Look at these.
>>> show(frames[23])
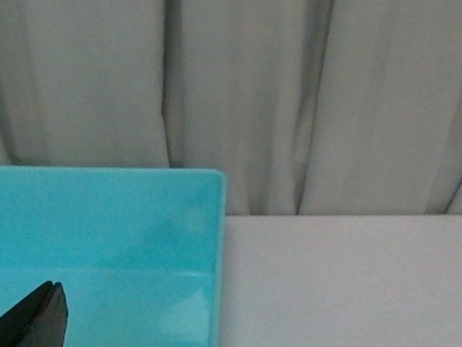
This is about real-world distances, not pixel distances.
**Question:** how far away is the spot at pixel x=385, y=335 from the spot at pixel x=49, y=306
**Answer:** 37.9 centimetres.

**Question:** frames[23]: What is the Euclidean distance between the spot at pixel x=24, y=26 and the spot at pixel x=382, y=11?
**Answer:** 27.5 centimetres.

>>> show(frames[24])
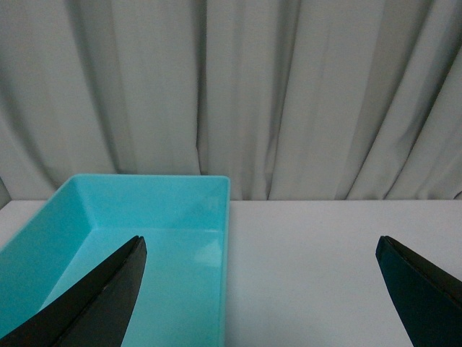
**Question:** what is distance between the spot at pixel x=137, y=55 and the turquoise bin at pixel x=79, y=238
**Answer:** 28.7 centimetres.

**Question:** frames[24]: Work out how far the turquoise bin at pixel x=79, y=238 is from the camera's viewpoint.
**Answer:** 44.5 centimetres.

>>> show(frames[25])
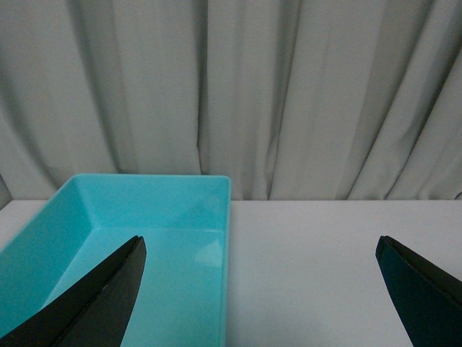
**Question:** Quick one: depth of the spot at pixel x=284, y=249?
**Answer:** 44.6 centimetres.

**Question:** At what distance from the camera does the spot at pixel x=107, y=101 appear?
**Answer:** 42.9 centimetres.

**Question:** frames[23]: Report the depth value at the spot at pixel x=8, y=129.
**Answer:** 48.2 centimetres.

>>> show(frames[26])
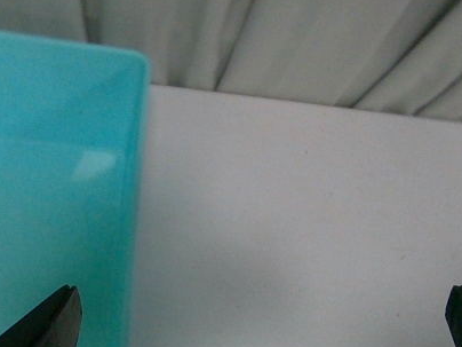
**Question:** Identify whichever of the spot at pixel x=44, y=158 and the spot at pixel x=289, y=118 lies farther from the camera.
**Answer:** The spot at pixel x=289, y=118.

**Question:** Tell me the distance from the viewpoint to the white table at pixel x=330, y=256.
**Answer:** 38.8 centimetres.

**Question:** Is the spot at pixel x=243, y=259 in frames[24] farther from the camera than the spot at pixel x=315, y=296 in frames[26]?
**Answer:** Yes.

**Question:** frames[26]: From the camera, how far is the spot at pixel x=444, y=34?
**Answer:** 40.0 centimetres.

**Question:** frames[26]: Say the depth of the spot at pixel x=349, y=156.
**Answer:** 46.6 centimetres.

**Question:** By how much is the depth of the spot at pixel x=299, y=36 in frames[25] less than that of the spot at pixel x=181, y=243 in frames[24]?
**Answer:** 8.4 centimetres.

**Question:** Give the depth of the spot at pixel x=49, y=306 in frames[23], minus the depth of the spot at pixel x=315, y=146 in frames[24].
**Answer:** -37.8 centimetres.

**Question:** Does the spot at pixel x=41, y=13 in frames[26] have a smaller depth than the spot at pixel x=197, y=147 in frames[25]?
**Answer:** Yes.

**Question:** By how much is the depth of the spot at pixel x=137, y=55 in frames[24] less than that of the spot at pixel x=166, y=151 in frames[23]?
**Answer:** 10.1 centimetres.

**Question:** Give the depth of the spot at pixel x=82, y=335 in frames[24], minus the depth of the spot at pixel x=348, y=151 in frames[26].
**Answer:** -40.3 centimetres.

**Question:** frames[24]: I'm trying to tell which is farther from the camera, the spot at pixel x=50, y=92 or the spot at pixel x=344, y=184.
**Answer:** The spot at pixel x=344, y=184.

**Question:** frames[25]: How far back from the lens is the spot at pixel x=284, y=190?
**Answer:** 53.6 centimetres.

